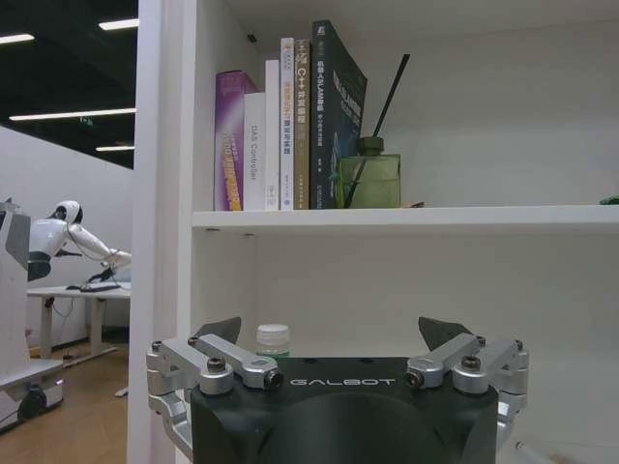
What's farther from the viewpoint: the spot at pixel (187, 293) or the spot at pixel (398, 294)?
The spot at pixel (398, 294)

What's farther from the viewpoint: the spot at pixel (30, 198) or the spot at pixel (435, 200)?
The spot at pixel (30, 198)

What's farther from the viewpoint: the spot at pixel (396, 51) or the spot at pixel (21, 419)?
The spot at pixel (21, 419)

